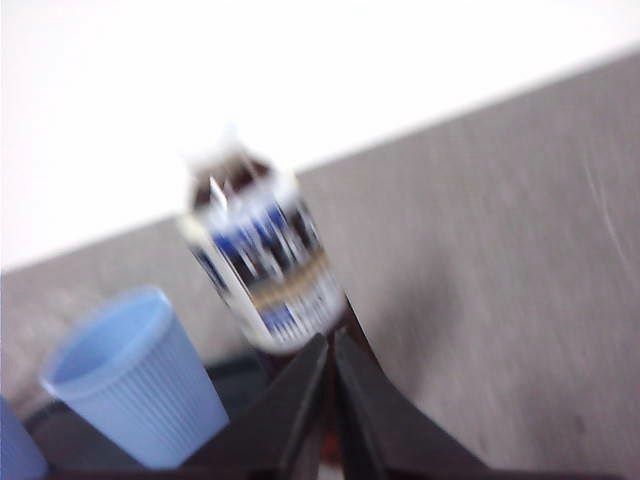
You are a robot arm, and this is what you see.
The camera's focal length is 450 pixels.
Projected onto the approach axis, the distance from the fingertips to the dark bottle @ (262,264) comes to 3.3 inches.
To line the gripper up with the dark bottle @ (262,264), it needs to move 1.2 inches to the left.
